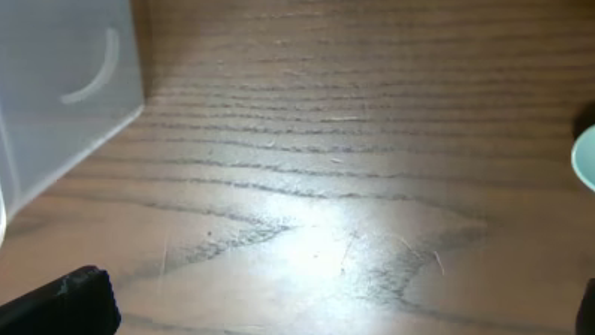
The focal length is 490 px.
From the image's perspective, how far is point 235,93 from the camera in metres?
0.194

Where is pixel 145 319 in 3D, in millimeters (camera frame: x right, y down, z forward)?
(-72, 73, 245)

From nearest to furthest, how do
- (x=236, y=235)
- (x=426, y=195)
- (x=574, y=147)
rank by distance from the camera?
(x=574, y=147), (x=426, y=195), (x=236, y=235)

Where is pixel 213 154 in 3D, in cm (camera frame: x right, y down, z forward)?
(-3.5, -0.6, 20.6)

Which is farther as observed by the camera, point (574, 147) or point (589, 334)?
point (574, 147)

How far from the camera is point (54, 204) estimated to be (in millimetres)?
229

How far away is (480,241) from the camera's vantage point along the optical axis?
19.9 cm

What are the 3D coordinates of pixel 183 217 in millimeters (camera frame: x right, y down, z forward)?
(-50, 22, 220)

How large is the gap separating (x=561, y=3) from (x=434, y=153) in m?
0.071

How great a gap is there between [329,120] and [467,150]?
55mm

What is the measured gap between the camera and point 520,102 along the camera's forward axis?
0.175 meters

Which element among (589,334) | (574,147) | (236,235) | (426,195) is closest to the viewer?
(589,334)

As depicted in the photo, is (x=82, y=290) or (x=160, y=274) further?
(x=160, y=274)

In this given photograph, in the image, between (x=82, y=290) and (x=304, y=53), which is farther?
(x=304, y=53)

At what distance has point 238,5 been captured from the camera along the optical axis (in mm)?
181

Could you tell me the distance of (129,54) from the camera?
193 mm

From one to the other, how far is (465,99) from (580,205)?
0.065 meters

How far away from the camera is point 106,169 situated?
21.8 centimetres

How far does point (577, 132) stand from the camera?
0.575 feet

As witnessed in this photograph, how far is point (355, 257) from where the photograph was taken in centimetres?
21.2

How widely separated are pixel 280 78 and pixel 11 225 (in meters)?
0.148

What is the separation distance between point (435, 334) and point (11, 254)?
0.202 meters

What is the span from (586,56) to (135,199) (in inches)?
7.55
